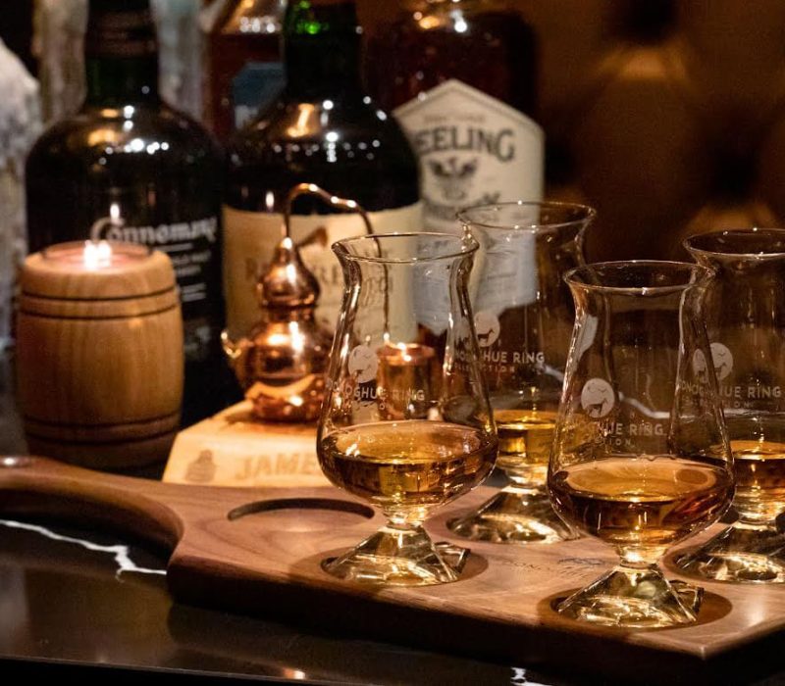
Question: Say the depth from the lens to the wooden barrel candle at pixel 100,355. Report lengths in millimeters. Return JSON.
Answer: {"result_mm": 1002}

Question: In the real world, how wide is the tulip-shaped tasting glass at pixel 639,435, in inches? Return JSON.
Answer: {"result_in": 2.1}

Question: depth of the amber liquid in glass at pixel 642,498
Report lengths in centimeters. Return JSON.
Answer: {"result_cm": 79.5}

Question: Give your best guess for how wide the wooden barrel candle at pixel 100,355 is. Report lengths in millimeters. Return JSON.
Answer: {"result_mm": 67}

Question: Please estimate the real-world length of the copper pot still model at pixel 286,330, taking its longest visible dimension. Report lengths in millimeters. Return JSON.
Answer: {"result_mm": 98}

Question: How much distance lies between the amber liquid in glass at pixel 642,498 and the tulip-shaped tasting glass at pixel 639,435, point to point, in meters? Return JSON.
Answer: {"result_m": 0.021}

